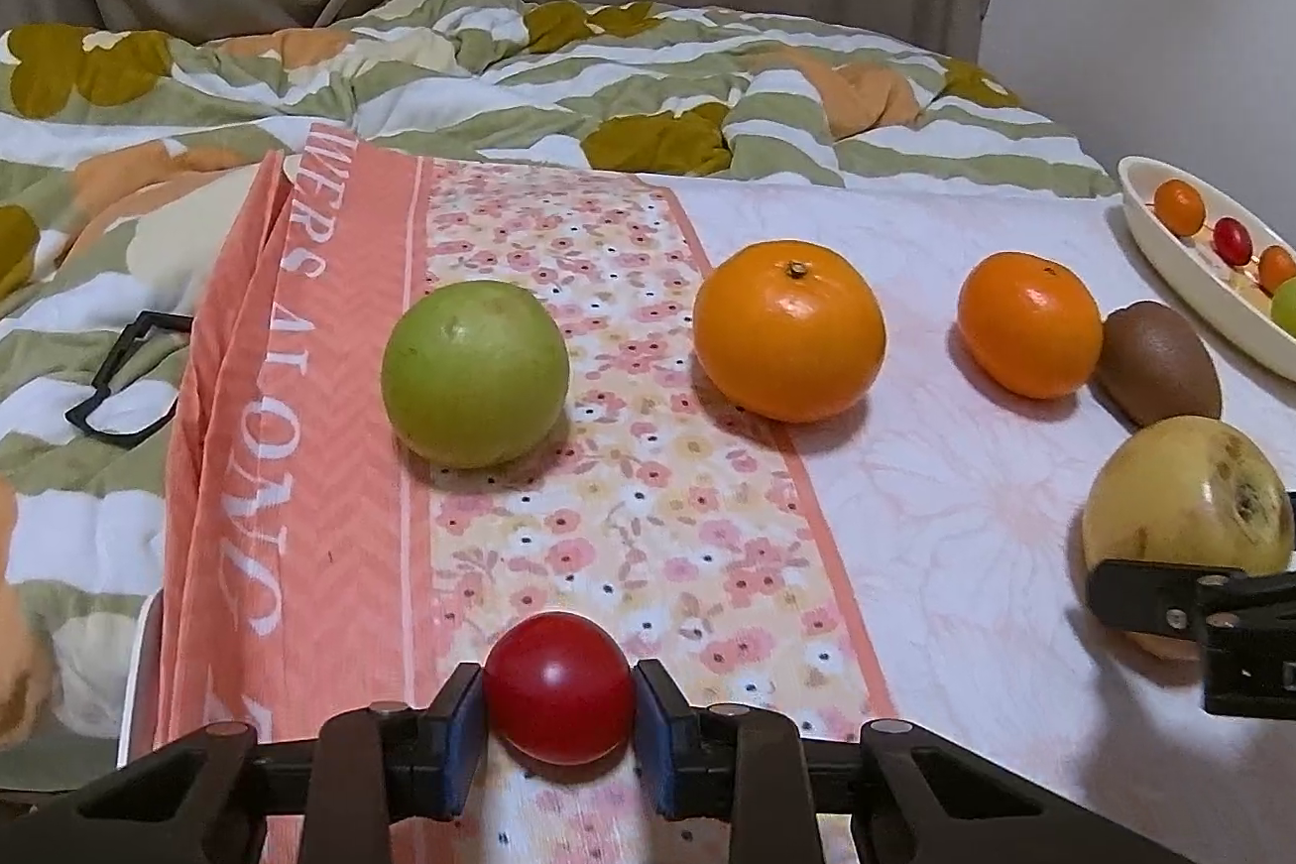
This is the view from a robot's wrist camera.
(1) If I poke the kiwi seen at (1153, 369) on its left side, will it slide toward the centre of the photo?
Solution: no
(2) In image coordinates where x increases rightward, what sign, positive or negative, does the horizontal displacement from the round green apple seen at (475, 369) to the large orange seen at (789, 329) have?
Solution: positive
(3) Flicking between left and right images of a stereo camera here, which would appear to jump less: the small round cherry tomato seen at (558, 682) or the kiwi seen at (1153, 369)?
Solution: the kiwi
(4) Does a band rising from the image's bottom edge touch the kiwi seen at (1153, 369) before it touches the small round cherry tomato seen at (558, 682)?
Solution: no
(5) Shifting the small round cherry tomato seen at (558, 682) which way, right or left in the camera view, would widen the horizontal gap between it and the kiwi seen at (1153, 369)?
Solution: left
